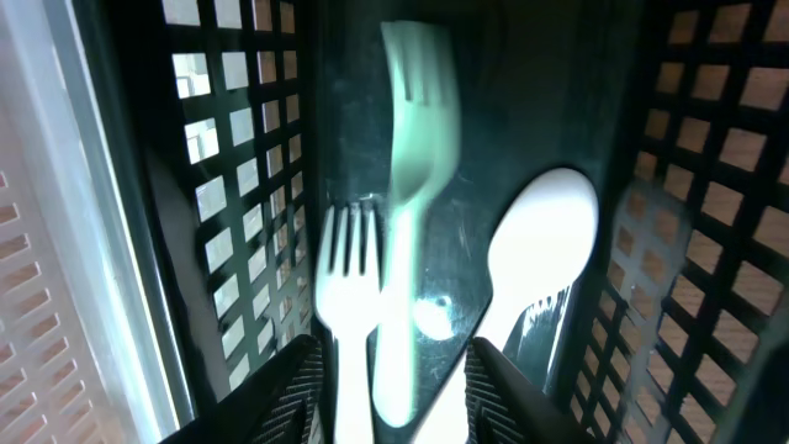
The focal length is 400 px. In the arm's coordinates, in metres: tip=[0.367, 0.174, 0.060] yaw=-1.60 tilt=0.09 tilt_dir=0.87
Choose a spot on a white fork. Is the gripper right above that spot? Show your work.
White fork: at (347, 290)
Spot straight below the gripper: (403, 253)
Offset right in the image ≈ -0.022 m
Offset up in the image ≈ -0.016 m
Image right, in the arm's axes = (cos(yaw), sin(yaw)) = (cos(-1.60), sin(-1.60)) = (-0.029, -1.000)
Image up, in the arm's axes = (-sin(yaw), cos(yaw)) = (1.000, -0.029)
Move = offset right · image right + offset up · image up = -0.022 · (-0.029, -1.000) + (-0.016) · (1.000, -0.029) = (-0.015, 0.022) m
New position = tip + move = (0.367, 0.174) + (-0.015, 0.022) = (0.352, 0.196) m
Distance to move = √((-0.015)² + 0.022²) = 0.027 m
Lined up (within 0.02 m)? 0.027 ≥ 0.02, so no
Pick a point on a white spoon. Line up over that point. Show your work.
White spoon: at (546, 232)
Spot straight below the gripper: (403, 253)
Offset right in the image ≈ 0.051 m
Offset up in the image ≈ 0.011 m
Image right, in the arm's axes = (cos(yaw), sin(yaw)) = (cos(-1.60), sin(-1.60)) = (-0.029, -1.000)
Image up, in the arm's axes = (-sin(yaw), cos(yaw)) = (1.000, -0.029)
Move = offset right · image right + offset up · image up = 0.051 · (-0.029, -1.000) + 0.011 · (1.000, -0.029) = (0.010, -0.051) m
New position = tip + move = (0.367, 0.174) + (0.010, -0.051) = (0.377, 0.123) m
Distance to move = √(0.010² + (-0.051)²) = 0.052 m
Already lined up (within 0.02 m)? 0.052 ≥ 0.02, so no
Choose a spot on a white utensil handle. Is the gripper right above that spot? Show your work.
White utensil handle: at (354, 417)
Spot straight below the gripper: (403, 253)
Offset right in the image ≈ -0.021 m
Offset up in the image ≈ -0.082 m
Image right, in the arm's axes = (cos(yaw), sin(yaw)) = (cos(-1.60), sin(-1.60)) = (-0.029, -1.000)
Image up, in the arm's axes = (-sin(yaw), cos(yaw)) = (1.000, -0.029)
Move = offset right · image right + offset up · image up = -0.021 · (-0.029, -1.000) + (-0.082) · (1.000, -0.029) = (-0.081, 0.023) m
New position = tip + move = (0.367, 0.174) + (-0.081, 0.023) = (0.286, 0.197) m
Distance to move = √((-0.081)² + 0.023²) = 0.084 m
Lined up (within 0.02 m)? 0.084 ≥ 0.02, so no
